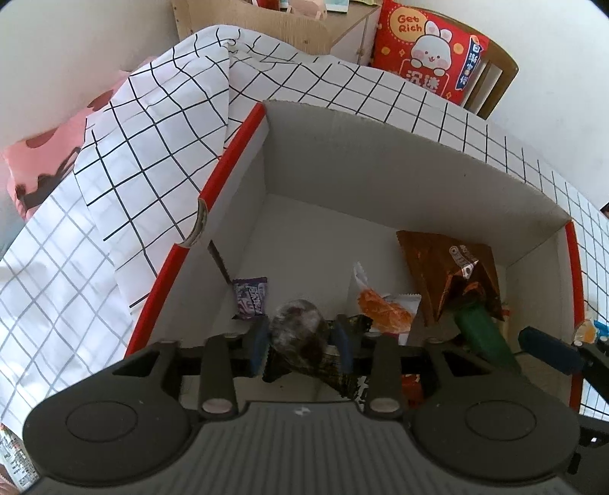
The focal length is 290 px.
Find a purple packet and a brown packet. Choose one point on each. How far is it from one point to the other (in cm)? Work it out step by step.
Purple packet: at (250, 291), depth ≈ 22.3 cm
Brown packet: at (451, 270), depth ≈ 19.5 cm
Offset across the image ≈ 15.5 cm
Depth offset = 22.3 − 19.5 = 2.8 cm
Total distance = √(offset across the image² + depth offset²) = √(15.5² + 2.8²) = 15.8 cm
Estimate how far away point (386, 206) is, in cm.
23.6
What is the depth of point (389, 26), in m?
0.609
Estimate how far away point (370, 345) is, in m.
0.096
